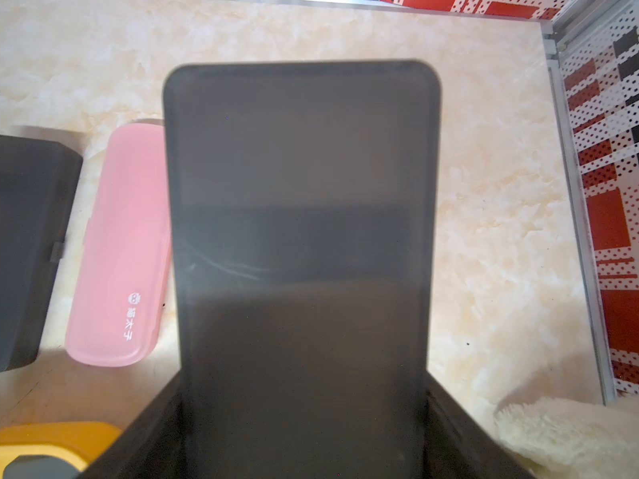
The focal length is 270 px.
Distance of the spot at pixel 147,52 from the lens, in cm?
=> approximately 29.8 cm
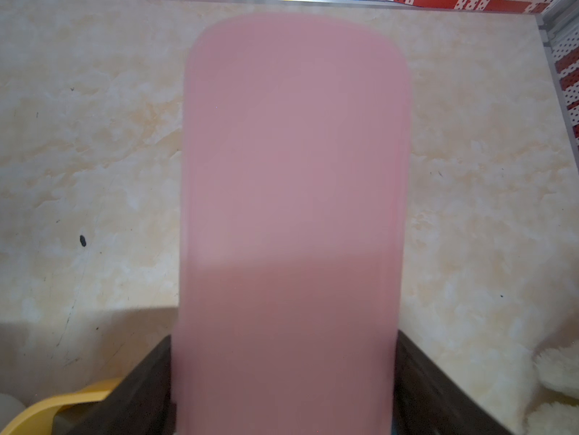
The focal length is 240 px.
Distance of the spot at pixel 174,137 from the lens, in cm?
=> approximately 29.3 cm
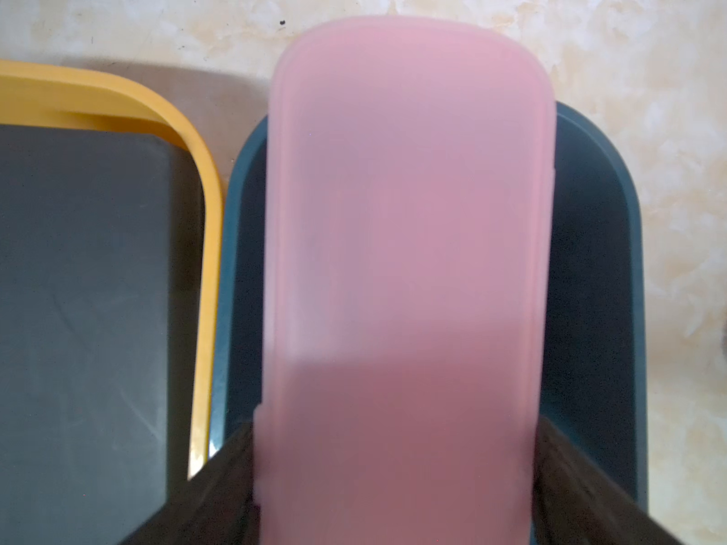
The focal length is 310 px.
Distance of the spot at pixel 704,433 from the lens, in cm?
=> approximately 18.3 cm
